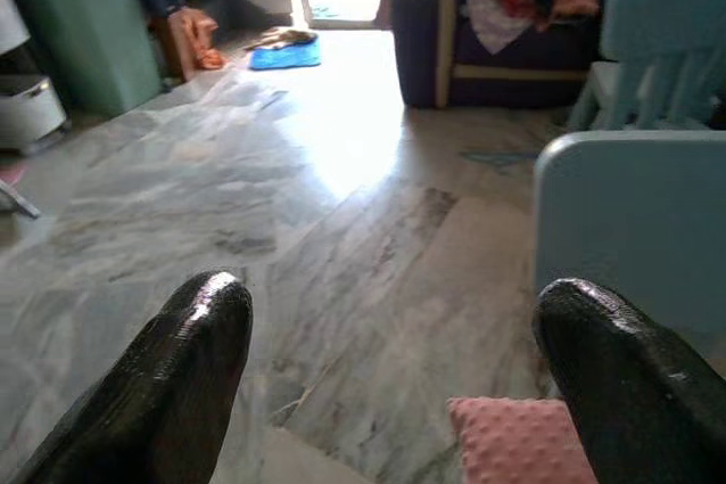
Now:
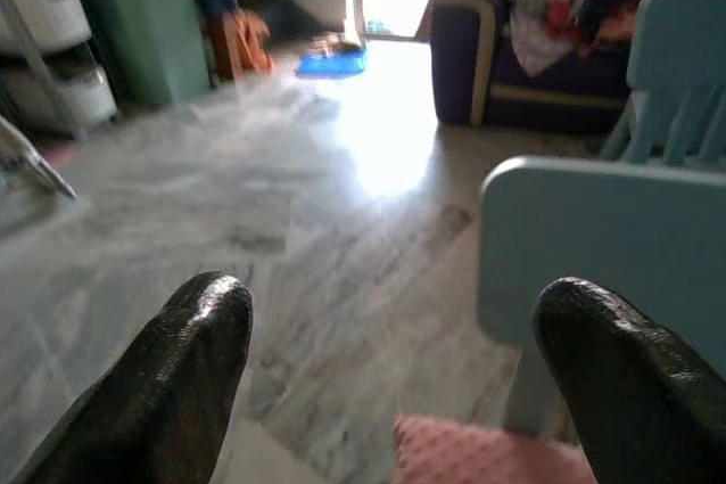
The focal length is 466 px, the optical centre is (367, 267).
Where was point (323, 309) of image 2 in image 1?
[326, 304]
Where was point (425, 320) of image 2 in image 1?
[429, 304]
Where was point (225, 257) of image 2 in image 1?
[215, 263]
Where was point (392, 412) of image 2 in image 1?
[415, 398]
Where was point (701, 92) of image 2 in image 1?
[668, 58]
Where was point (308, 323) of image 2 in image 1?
[314, 321]
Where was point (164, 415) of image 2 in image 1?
on the gripper
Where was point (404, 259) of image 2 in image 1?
[397, 246]
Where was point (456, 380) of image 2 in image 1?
[471, 359]
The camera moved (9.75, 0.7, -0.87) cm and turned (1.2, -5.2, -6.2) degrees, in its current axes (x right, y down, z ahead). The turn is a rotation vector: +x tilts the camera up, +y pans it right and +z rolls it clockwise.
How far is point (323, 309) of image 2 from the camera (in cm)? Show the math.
In image 1: (326, 304)
Lens distortion: small
Without the rotation = (326, 304) rotated by (-1.2, 5.2, 6.2) degrees = (364, 311)
Shift in x = 364 - 323 = 41 px
Pixels from centre = 364 - 367 = -3 px
Depth = (focal length × move right - pixels from centre × move ahead) / shift = (466 × 9.75 - (-3) × (-0.87)) / 41 = (4543.5 - 2.61) / 41 = 4540.89 / 41 = 110.8 cm
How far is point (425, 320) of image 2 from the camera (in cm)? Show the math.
In image 1: (429, 304)
Lens distortion: small
Without the rotation = (429, 304) rotated by (-1.2, 5.2, 6.2) degrees = (468, 323)
Shift in x = 468 - 425 = 43 px
Pixels from centre = 468 - 367 = 101 px
Depth = (focal length × move right - pixels from centre × move ahead) / shift = (466 × 9.75 - 101 × (-0.87)) / 43 = (4543.5 - (-87.87)) / 43 = 4631.37 / 43 = 107.7 cm
